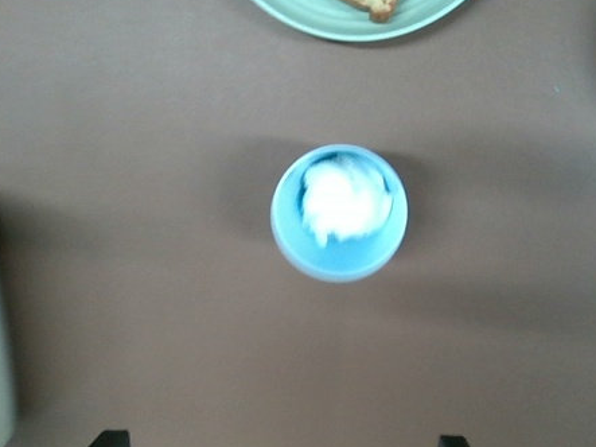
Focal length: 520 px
Input: the white-filled cup how wide
Output: Roughly 82 millimeters.
Input: So how far away from us is the white-filled cup in this picture?
Output: Roughly 338 millimeters.
